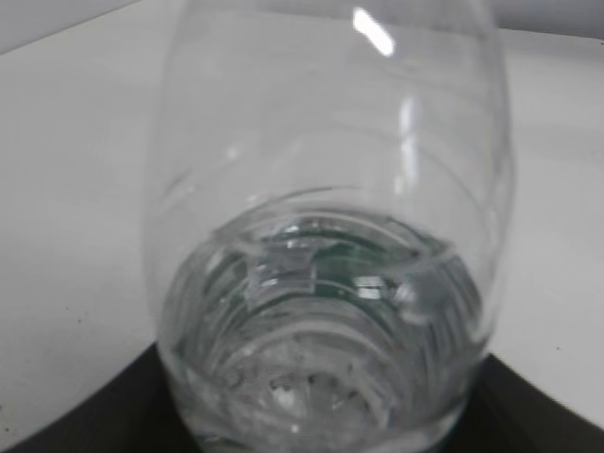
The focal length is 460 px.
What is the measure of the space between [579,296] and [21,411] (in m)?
0.206

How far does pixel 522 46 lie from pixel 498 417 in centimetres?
44.6

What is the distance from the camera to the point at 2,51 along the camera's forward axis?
0.416 metres

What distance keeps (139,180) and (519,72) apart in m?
0.318

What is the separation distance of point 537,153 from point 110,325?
251 mm

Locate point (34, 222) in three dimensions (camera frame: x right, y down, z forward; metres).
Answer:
(-0.122, 0.005, 0.214)

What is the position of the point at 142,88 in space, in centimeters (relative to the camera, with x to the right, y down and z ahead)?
(-12.0, -9.2, 34.9)

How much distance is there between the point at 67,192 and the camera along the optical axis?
9.26 inches

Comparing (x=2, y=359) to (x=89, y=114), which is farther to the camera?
(x=89, y=114)

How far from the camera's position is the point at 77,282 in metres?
0.186

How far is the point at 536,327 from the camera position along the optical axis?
178 millimetres

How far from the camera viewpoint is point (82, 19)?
0.508 metres

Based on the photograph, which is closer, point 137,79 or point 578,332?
point 578,332

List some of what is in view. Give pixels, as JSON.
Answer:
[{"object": "bottle", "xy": [326, 237]}]

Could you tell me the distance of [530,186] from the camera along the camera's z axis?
25.4cm

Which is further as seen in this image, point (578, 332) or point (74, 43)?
point (74, 43)

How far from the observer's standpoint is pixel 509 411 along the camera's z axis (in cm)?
7.3

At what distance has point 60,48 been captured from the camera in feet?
1.325
